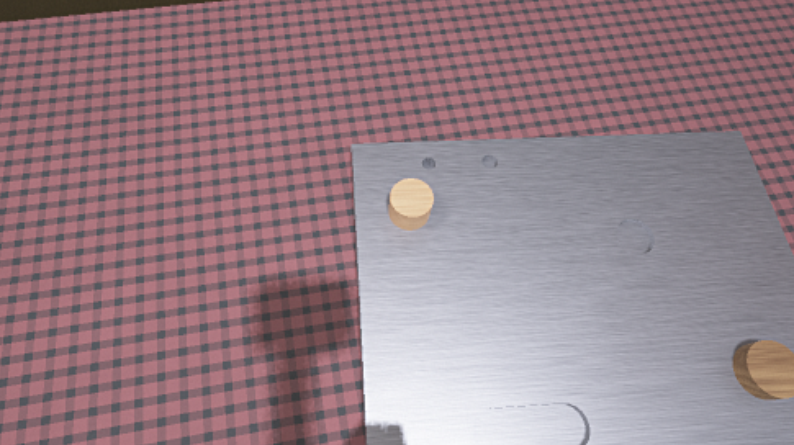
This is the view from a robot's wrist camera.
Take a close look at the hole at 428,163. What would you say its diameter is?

Around 0.7 centimetres

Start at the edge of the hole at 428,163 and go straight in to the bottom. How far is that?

Around 0.8 centimetres

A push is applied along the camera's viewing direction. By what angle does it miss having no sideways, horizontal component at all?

Around 25 deg

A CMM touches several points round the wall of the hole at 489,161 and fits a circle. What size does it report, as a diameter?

Around 0.8 centimetres

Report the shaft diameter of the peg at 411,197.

Around 2.0 centimetres

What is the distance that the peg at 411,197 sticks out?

Around 1.5 centimetres

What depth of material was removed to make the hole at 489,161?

Around 0.5 centimetres

